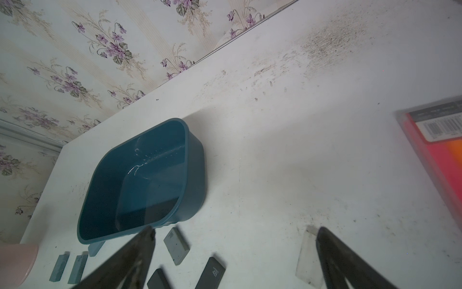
If I want a cropped picture showing the blue eraser at (95, 251) without the black eraser at (214, 271), should I cut from the right or left side?
right
Suppose someone pokes the blue eraser at (95, 251) so it slides left in the picture; does it go toward the centre or away from the centre of the frame?
away from the centre
Suppose the black eraser at (214, 271) were placed in the blue eraser at (95, 251)'s spot. Would it appear smaller in the camera image than it does now?
yes
